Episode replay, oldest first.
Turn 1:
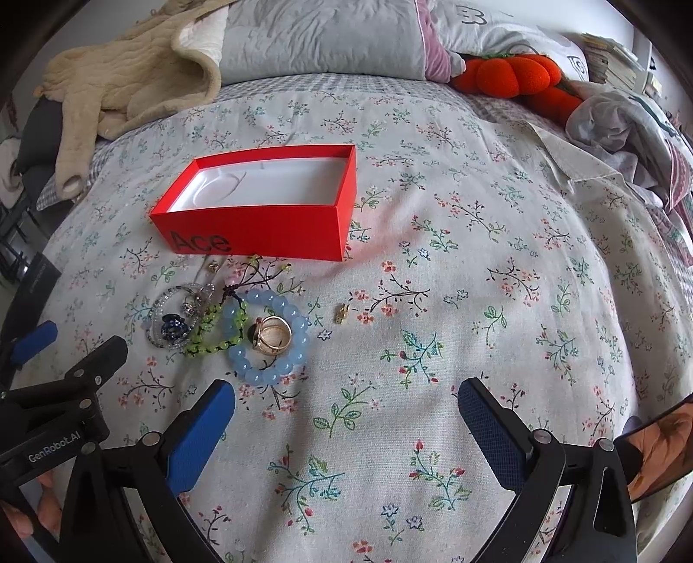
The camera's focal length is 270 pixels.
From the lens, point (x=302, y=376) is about 16.7 cm away.
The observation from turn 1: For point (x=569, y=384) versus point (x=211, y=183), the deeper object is point (x=211, y=183).
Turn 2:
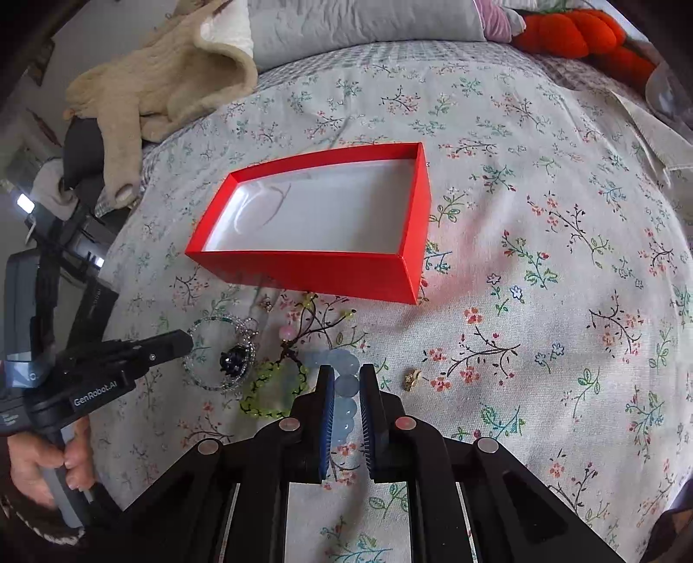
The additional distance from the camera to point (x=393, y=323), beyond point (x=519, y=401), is 4.2 cm.
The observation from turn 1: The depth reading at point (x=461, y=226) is 23.5 cm.
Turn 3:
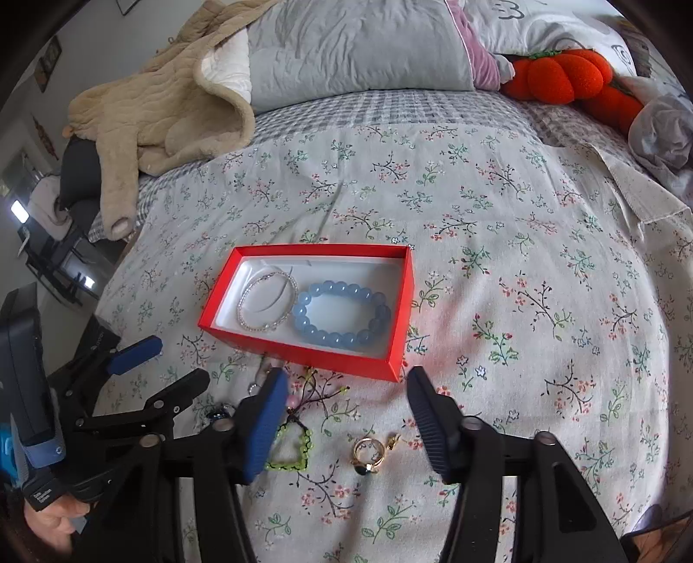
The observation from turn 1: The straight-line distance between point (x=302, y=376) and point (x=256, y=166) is 20.1 cm.
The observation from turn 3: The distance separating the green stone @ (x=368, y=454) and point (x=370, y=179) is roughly 34.4 cm.
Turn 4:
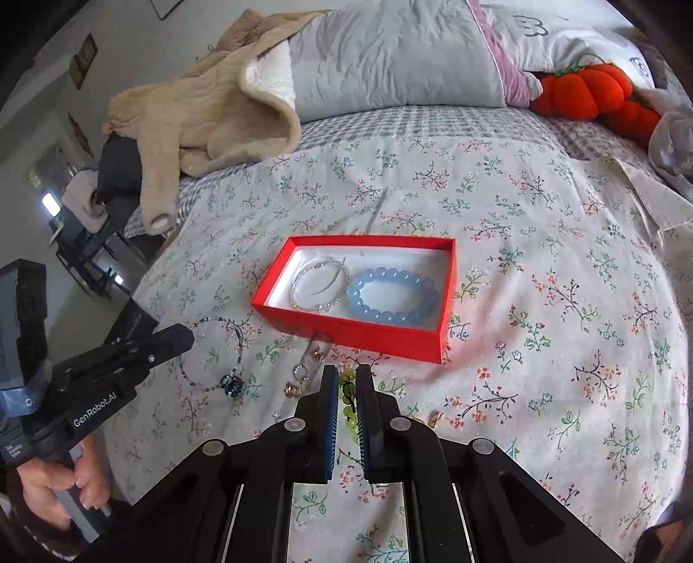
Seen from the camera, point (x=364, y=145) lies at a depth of 41.5 cm.
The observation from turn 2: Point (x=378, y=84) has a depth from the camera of 27.9 cm.
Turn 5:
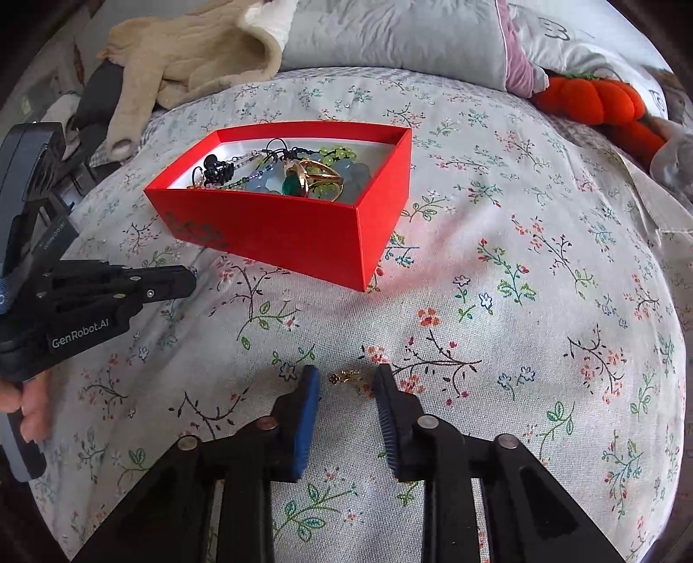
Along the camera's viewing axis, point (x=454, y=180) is 19.4 cm out.
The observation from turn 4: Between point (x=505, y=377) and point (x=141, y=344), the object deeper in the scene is point (x=505, y=377).
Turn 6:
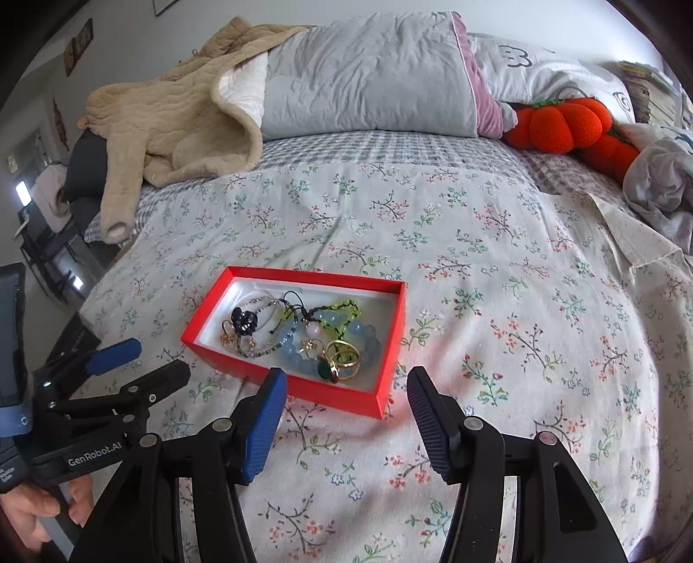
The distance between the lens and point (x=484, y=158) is 41.1 cm.
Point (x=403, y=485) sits 15.5 cm from the camera.
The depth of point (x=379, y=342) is 18.5 cm.
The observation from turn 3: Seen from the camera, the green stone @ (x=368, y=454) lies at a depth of 18.2 cm.
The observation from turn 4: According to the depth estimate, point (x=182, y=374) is 29.2 cm from the camera.
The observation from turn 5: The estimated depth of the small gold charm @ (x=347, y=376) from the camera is 11.9 cm.
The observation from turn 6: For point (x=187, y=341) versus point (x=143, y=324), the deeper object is point (x=143, y=324).
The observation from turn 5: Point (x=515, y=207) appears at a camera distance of 17.3 cm.
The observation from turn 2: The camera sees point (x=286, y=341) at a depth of 18.3 cm.
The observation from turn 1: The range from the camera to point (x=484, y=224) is 23.9 cm.
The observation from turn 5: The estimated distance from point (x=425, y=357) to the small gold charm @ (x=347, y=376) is 3.8 cm.
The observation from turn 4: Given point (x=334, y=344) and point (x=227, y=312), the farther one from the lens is point (x=227, y=312).
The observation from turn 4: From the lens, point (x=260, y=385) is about 25.8 cm away.
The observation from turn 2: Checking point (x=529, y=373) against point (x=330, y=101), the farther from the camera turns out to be point (x=330, y=101).
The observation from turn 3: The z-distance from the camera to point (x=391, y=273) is 20.4 cm.
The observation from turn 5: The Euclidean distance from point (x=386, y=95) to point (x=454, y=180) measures 22.5 cm.
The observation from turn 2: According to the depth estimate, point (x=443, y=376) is 14.7 cm from the camera.
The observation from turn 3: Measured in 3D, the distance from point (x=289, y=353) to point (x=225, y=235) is 26.2 cm.
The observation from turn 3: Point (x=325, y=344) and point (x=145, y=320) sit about 32.1 cm from each other.
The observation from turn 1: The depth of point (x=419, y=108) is 35.0 cm.
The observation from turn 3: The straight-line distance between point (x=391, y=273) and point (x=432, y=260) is 7.0 cm.
